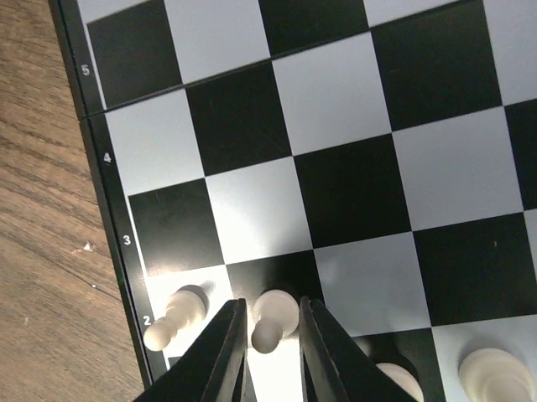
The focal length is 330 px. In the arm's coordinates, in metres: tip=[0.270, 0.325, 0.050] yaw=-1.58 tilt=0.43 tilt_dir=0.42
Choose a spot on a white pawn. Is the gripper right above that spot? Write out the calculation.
White pawn: at (274, 311)
Spot straight below the gripper: (272, 318)
Error right in the picture ≈ -0.001 m
Error up in the picture ≈ -0.001 m
Picture right, in the arm's axes = (cos(yaw), sin(yaw)) = (cos(-1.58), sin(-1.58)) = (-0.009, -1.000)
Picture up, in the arm's axes = (-sin(yaw), cos(yaw)) = (1.000, -0.009)
Move = error right * picture right + error up * picture up = -0.001 * (-0.009, -1.000) + (-0.001) * (1.000, -0.009) = (-0.001, 0.001) m
Target = tip + move = (0.270, 0.325) + (-0.001, 0.001) = (0.269, 0.326) m
Length of the move = sqrt((-0.001)^2 + 0.001^2) = 0.001 m
Lined up (within 0.02 m)? 0.001 < 0.02, so yes
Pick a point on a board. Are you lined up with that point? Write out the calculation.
Board: at (334, 152)
Spot straight below the gripper: (272, 318)
Error right in the picture ≈ 0.017 m
Error up in the picture ≈ 0.049 m
Picture right, in the arm's axes = (cos(yaw), sin(yaw)) = (cos(-1.58), sin(-1.58)) = (-0.009, -1.000)
Picture up, in the arm's axes = (-sin(yaw), cos(yaw)) = (1.000, -0.009)
Move = error right * picture right + error up * picture up = 0.017 * (-0.009, -1.000) + 0.049 * (1.000, -0.009) = (0.049, -0.017) m
Target = tip + move = (0.270, 0.325) + (0.049, -0.017) = (0.319, 0.308) m
Length of the move = sqrt(0.049^2 + (-0.017)^2) = 0.052 m
Lined up (within 0.02 m)? 0.052 >= 0.02, so no
